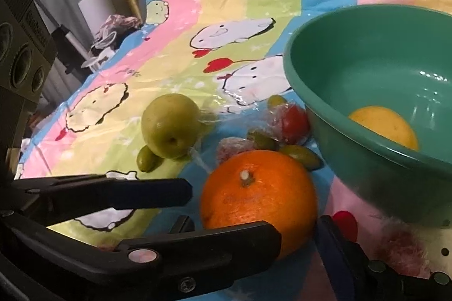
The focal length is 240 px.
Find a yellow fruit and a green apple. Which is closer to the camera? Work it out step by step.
Yellow fruit: at (384, 125), depth ≈ 11.5 cm
Green apple: at (169, 123), depth ≈ 17.9 cm
Comparison: 11.5 < 17.9
Closer: yellow fruit
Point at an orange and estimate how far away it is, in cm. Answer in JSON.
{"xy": [257, 195], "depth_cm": 10.3}
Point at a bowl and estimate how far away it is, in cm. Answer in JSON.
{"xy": [448, 172], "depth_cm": 6.1}
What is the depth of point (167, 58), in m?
0.385
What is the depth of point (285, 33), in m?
0.343
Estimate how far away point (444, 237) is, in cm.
10.5
